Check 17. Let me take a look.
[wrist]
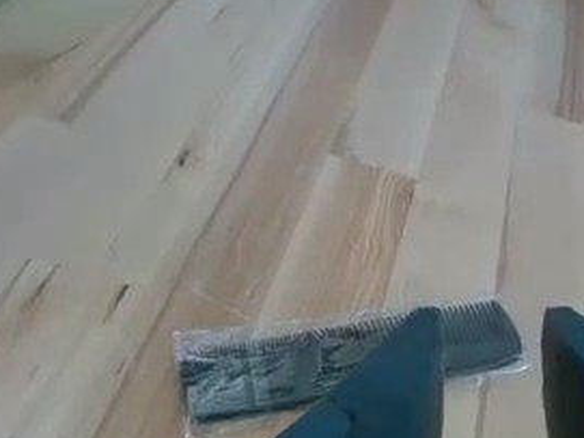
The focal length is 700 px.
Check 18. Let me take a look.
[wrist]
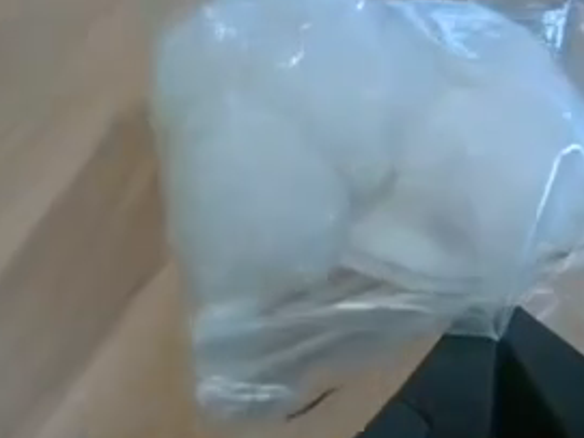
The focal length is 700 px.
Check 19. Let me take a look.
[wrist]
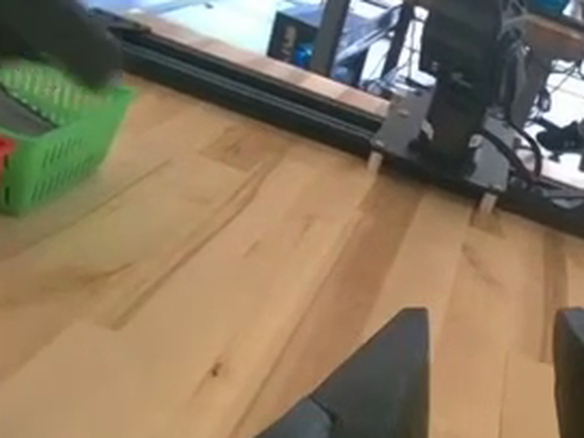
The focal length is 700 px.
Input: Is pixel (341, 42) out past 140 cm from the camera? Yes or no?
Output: yes
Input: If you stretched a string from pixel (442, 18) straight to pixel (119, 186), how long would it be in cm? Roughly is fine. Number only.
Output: 28
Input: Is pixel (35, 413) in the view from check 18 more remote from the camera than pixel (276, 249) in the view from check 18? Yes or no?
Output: yes
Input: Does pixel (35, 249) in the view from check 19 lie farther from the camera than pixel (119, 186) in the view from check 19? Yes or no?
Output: no
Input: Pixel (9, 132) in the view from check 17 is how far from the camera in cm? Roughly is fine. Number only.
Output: 33
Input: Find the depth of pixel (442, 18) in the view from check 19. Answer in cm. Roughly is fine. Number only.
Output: 56
